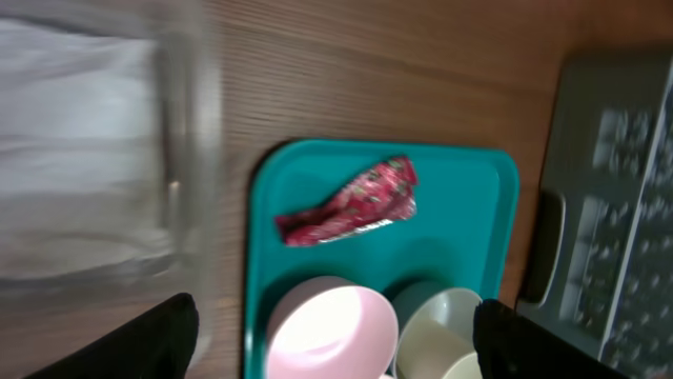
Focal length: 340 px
Aim at the pink bowl at column 332, row 324 image vertical direction - Down
the pink bowl at column 332, row 324 forward offset from the fingertips along the tool axis - 165 mm
the pink bowl at column 332, row 324 sideways correction - Left: 4 mm
